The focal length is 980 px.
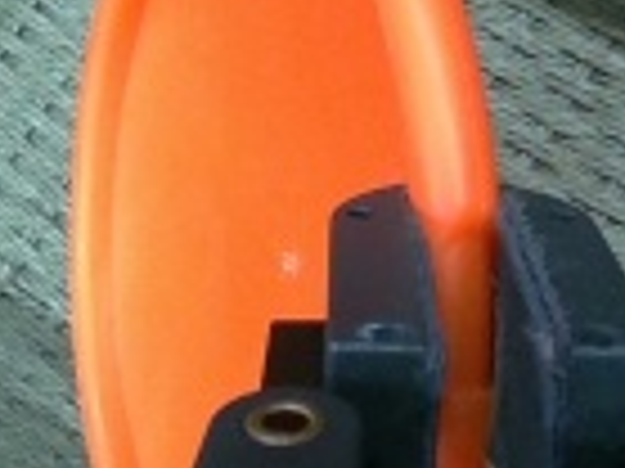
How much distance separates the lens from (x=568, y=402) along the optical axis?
0.073m

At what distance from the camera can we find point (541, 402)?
7.6cm

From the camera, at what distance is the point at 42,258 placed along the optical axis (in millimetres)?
324

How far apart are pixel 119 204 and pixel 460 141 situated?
16.1 cm

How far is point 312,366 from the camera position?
0.288 feet

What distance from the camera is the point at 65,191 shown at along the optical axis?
12.96 inches

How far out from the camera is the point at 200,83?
0.216m

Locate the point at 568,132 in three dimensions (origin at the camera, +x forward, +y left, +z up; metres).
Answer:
(0.283, -0.076, 0.030)

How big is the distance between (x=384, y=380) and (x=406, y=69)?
0.127 feet

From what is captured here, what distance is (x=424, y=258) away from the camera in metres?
0.090

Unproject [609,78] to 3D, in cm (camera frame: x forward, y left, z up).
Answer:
(28.4, -8.8, 4.6)

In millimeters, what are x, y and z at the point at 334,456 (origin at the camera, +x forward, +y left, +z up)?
(67, -2, -15)

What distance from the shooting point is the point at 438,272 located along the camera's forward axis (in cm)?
9.4

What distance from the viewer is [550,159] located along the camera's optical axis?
0.928 feet
